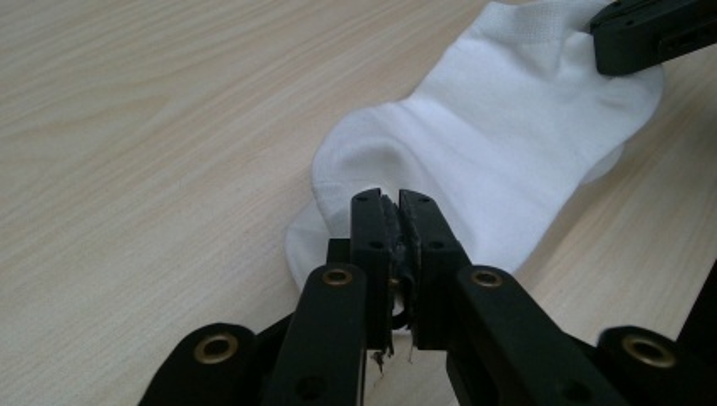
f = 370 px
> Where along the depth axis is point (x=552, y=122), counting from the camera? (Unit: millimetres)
About 159 mm from the camera.
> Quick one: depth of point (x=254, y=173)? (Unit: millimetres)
Maybe 168 mm.
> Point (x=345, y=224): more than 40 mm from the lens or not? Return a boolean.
True
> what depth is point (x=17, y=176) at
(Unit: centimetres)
It's 15.5 cm away.
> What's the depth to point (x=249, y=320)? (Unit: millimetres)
Its depth is about 136 mm.
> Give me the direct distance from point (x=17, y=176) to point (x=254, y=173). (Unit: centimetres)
About 9.9 cm.
